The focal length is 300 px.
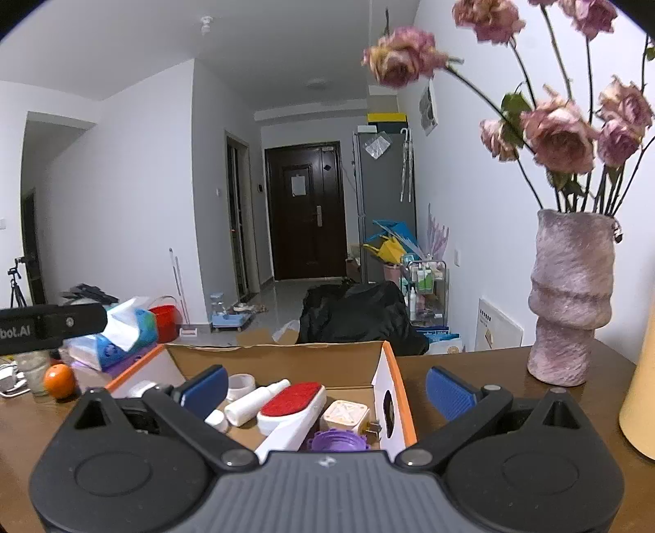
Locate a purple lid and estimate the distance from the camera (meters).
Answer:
(336, 442), 0.259 meters

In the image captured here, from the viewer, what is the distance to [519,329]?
0.90 metres

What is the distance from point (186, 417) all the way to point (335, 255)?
459.5cm

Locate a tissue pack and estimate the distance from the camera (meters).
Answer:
[119,340], 0.354 meters

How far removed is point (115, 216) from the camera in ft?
8.01

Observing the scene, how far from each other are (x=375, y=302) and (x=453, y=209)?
767mm

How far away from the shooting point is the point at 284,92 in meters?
3.33

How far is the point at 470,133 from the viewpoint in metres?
1.19

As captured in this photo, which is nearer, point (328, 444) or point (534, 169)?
point (328, 444)

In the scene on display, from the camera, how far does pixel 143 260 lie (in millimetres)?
2530

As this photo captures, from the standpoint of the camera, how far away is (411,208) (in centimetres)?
272.6

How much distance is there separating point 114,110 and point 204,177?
1.43 metres

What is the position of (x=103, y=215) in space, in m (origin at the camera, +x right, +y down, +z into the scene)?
(-2.325, -0.830, 2.444)

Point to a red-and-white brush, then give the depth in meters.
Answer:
(293, 408), 0.272 meters

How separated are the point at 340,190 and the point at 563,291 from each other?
14.289 feet

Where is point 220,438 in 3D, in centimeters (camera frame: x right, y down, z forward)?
(-2.5, 3.3, 6.2)

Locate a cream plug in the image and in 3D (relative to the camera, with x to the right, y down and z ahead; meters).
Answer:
(345, 415), at (0.017, 0.122, 0.295)

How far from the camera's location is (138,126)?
2.22 metres

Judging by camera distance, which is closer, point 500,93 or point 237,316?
point 500,93

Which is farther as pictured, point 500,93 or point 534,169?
point 500,93

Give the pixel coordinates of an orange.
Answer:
[59,381]

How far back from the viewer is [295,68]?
2.70m

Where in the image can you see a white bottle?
(256, 401)
